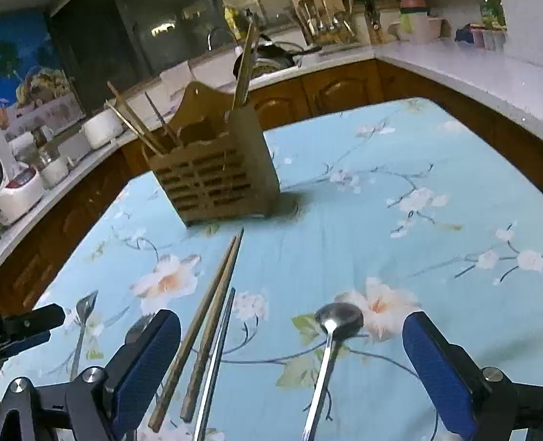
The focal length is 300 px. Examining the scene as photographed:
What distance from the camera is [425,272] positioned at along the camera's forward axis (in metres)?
0.214

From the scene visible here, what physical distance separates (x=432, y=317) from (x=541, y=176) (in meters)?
0.318

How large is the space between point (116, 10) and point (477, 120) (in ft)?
7.960

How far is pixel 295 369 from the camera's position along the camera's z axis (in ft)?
0.627

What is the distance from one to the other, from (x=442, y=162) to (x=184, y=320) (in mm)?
354

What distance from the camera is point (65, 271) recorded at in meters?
0.470

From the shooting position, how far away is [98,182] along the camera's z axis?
131.5cm

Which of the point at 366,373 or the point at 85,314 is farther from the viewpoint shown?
the point at 85,314

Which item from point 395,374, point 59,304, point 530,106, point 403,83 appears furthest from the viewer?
point 403,83

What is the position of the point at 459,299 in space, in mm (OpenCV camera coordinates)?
(137, 57, 181)

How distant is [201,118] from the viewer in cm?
37.6

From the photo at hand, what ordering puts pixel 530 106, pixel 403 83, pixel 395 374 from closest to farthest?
pixel 395 374 → pixel 530 106 → pixel 403 83

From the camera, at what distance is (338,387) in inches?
6.58

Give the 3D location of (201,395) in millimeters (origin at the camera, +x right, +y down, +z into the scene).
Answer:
(-55, 133, 194)

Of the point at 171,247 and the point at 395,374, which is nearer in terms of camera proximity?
the point at 395,374

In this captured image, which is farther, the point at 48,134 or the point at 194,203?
the point at 48,134

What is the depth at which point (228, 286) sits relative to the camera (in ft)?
0.946

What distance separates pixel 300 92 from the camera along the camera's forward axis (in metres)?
1.264

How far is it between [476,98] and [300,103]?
976mm

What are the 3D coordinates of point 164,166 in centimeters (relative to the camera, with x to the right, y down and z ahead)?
(-14.1, -7.1, 36.9)

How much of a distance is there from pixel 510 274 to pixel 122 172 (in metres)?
1.715

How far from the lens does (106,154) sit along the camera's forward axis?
138.7 centimetres

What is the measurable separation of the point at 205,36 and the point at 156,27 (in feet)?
1.325
